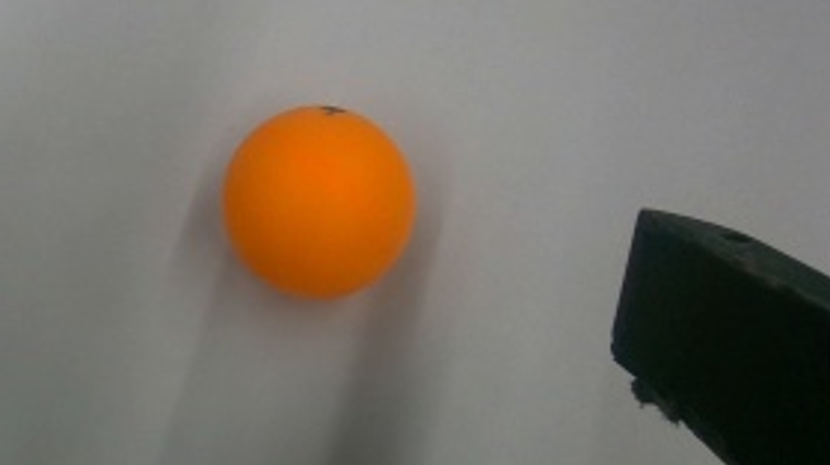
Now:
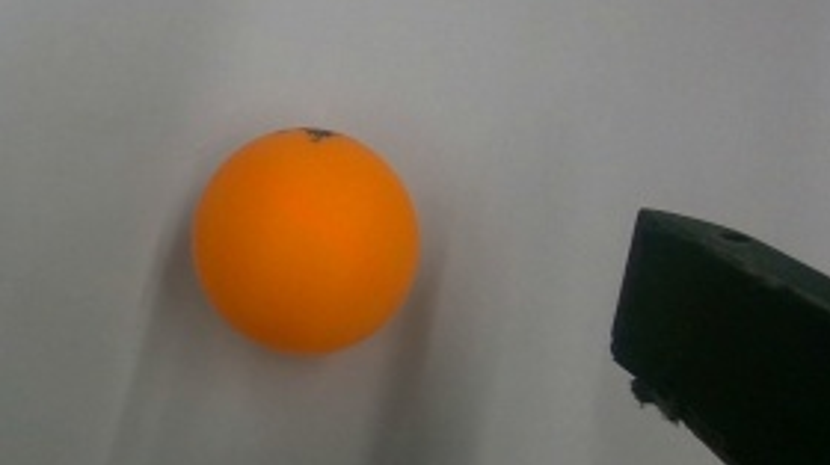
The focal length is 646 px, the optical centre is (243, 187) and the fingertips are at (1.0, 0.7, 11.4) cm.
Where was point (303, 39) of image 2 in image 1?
[322, 34]
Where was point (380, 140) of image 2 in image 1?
[387, 119]
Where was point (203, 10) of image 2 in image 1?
[231, 7]
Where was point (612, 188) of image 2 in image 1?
[607, 175]
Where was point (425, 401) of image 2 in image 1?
[416, 354]
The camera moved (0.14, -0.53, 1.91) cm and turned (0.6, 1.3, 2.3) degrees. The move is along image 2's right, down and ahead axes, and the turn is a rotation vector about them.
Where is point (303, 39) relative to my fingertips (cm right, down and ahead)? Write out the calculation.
Match in image 1: (322, 34)
Lens distortion: small
With the camera's turn undone = (322, 34) rotated by (-0.6, -1.3, -2.3) degrees = (301, 39)
Parallax in x = 301 - 303 = -2 px, too small to triangulate
Estimated depth ≈ 15.5 cm
Right of the camera = (x - centre x) * depth / focal length = (303 - 243) * 15.5 / 646 = 1.4 cm
Down from the camera = (y - centre y) * depth / focal length = (39 - 187) * 15.5 / 646 = -3.6 cm
Offset = (right, down, depth) - fingertips = (1.4, -3.6, 15.5) - (1.0, 0.7, 11.4) = (0.4, -4.3, 4.1) cm
If I closed now, would that point be between the fingertips? no
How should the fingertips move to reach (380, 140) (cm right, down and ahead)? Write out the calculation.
Match in image 1: (387, 119)
Lens distortion: small, but the shift is too small to rely on once the turn is undone
Estimated depth ≈ 14.7 cm
Right of the camera = (x - centre x) * depth / focal length = (380 - 243) * 14.7 / 646 = 3.1 cm
Down from the camera = (y - centre y) * depth / focal length = (140 - 187) * 14.7 / 646 = -1.1 cm
Offset = (right, down, depth) - fingertips = (3.1, -1.1, 14.7) - (1.0, 0.7, 11.4) = (2.1, -1.8, 3.3) cm
If I closed now, would that point be between the fingertips? no
